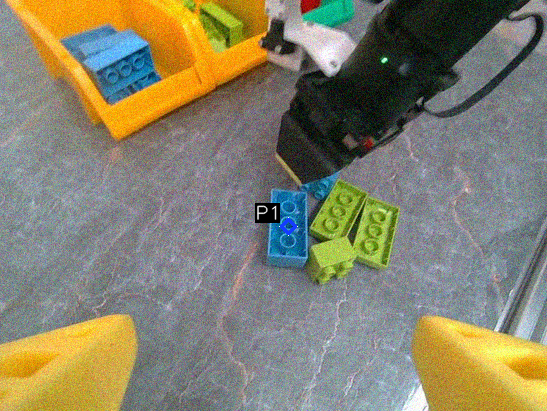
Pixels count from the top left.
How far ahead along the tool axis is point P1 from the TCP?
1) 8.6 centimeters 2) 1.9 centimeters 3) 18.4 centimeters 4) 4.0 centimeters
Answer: 3)
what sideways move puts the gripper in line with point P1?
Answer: 1.2 centimeters to the right
